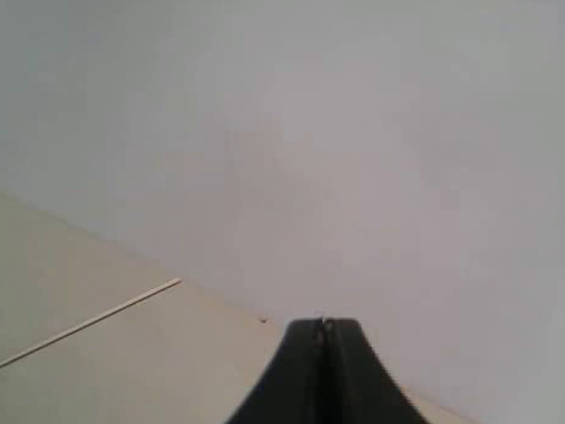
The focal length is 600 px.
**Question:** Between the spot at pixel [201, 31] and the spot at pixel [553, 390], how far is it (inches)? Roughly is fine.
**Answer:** ~22 in.

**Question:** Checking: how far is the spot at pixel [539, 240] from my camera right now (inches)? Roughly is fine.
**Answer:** ~24 in.

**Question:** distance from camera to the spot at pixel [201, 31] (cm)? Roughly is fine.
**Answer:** ~70 cm.

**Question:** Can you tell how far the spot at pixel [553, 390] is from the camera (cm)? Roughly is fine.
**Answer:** ~66 cm.

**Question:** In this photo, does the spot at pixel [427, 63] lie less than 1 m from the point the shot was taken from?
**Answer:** Yep.

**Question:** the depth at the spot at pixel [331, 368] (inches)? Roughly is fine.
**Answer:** ~4 in.

